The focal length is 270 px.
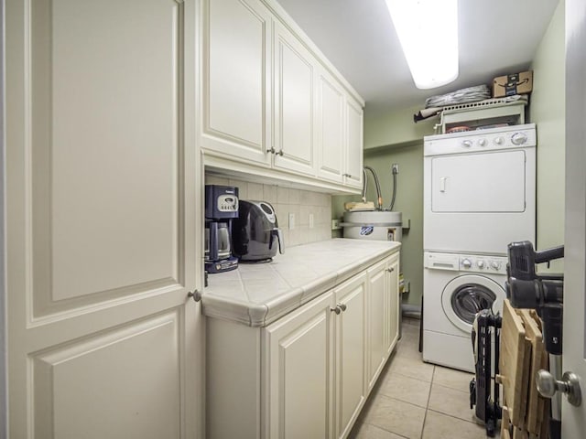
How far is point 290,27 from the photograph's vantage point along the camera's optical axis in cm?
150

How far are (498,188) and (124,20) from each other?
235 centimetres

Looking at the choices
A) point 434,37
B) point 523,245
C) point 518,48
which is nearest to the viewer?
point 523,245

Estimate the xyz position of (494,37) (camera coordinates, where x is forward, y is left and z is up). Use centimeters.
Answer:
(170, -130, 117)

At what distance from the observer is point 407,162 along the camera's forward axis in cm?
311

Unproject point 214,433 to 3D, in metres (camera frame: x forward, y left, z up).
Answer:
(0.91, 0.27, -0.73)

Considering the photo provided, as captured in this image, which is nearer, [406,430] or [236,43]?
[236,43]

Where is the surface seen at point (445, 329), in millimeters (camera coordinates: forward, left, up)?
(2146, -1233, -892)

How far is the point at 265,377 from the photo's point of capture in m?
0.80

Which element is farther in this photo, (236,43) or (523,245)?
(236,43)

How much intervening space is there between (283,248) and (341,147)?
116 centimetres

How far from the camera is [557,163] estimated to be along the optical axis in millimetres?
1518

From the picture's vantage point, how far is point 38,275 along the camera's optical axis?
0.55m

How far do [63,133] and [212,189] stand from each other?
56cm

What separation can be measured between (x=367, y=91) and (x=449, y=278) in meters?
1.77

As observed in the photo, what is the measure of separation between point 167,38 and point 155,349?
3.04 ft

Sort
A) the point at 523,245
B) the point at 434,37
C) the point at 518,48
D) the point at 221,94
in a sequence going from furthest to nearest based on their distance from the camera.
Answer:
the point at 518,48, the point at 434,37, the point at 221,94, the point at 523,245

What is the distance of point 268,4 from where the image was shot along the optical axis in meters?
1.32

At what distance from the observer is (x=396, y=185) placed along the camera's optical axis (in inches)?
125

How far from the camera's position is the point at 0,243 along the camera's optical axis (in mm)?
504

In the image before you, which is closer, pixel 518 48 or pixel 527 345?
pixel 527 345

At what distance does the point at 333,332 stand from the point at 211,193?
0.81m

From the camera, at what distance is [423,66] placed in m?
1.62
